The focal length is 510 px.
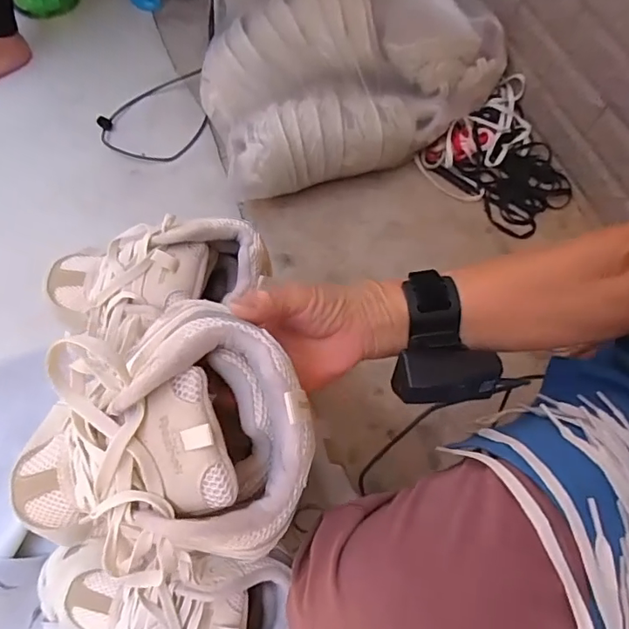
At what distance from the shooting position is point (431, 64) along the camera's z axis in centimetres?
92.8

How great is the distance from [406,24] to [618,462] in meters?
0.900

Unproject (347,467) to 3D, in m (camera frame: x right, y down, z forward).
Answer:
(0.046, 0.217, 0.710)

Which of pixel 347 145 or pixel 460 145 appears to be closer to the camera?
pixel 347 145

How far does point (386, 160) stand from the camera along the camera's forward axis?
88.1cm

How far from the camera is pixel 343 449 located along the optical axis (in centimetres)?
71.5

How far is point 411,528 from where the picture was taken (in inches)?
10.24

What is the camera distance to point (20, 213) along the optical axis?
862 mm

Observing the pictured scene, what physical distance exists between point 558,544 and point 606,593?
3.8 cm

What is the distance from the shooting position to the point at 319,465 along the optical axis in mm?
685

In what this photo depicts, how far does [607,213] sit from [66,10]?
115.1cm

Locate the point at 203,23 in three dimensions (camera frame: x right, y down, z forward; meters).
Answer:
(-0.239, -0.617, 1.115)

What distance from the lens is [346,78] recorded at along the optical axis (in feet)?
2.856

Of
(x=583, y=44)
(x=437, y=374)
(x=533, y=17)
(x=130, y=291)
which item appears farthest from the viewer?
(x=533, y=17)

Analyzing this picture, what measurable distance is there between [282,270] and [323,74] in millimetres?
330

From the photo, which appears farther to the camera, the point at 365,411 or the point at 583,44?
the point at 583,44

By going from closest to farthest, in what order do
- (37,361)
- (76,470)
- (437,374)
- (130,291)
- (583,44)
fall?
(76,470)
(437,374)
(130,291)
(37,361)
(583,44)

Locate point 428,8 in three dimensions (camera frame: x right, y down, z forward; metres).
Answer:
(0.202, -0.545, 0.958)

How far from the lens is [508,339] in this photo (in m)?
0.364

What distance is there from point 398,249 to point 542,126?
1.135ft

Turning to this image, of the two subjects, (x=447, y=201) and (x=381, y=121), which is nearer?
(x=381, y=121)

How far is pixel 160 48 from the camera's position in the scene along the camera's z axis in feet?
3.458

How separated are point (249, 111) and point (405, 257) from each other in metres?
0.344
